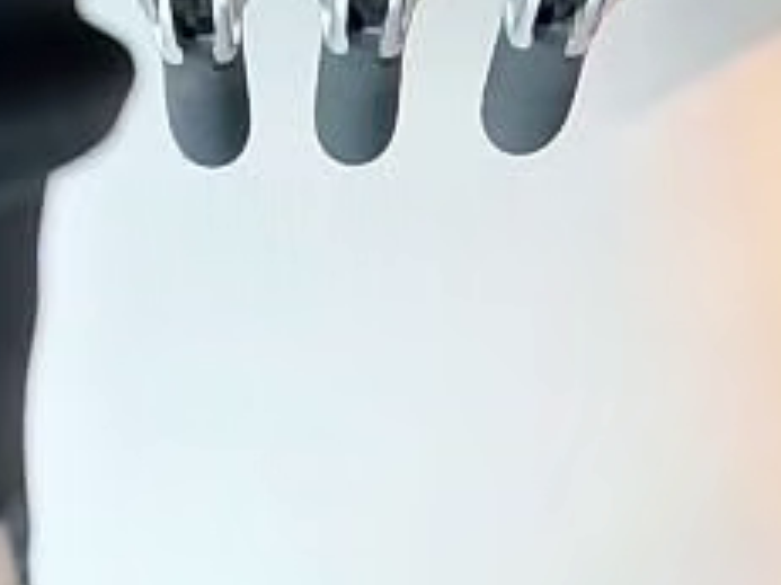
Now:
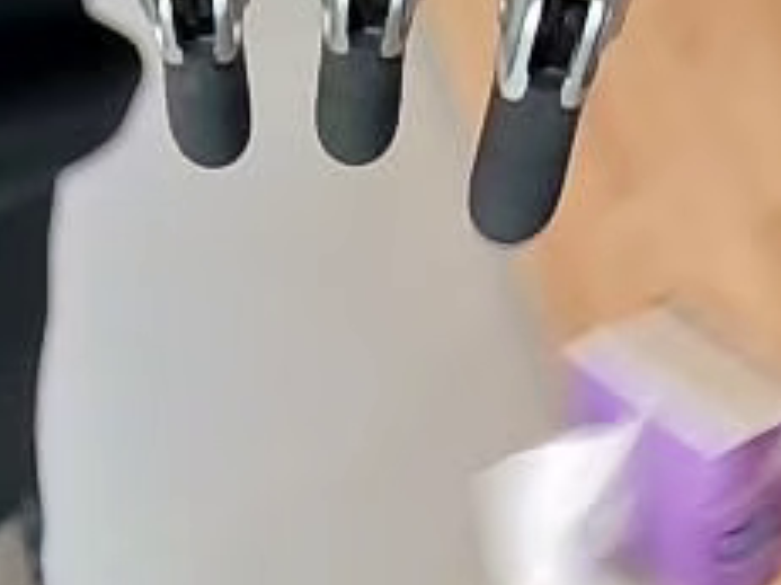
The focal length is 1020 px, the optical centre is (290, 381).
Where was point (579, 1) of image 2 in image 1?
on the gripper
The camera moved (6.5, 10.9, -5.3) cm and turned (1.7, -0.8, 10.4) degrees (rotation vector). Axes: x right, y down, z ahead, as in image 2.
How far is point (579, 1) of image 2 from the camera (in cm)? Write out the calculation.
Same point in image 1: it moves with the camera, so can't triangulate
Estimated depth ≈ 13.2 cm
